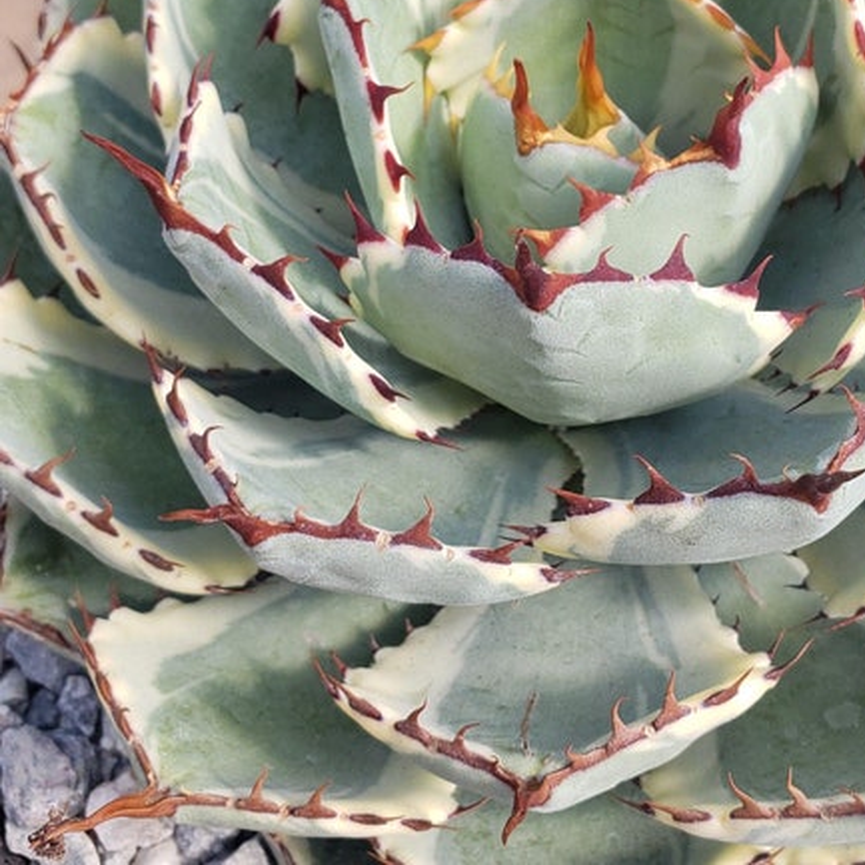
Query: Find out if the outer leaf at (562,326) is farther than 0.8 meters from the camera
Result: no
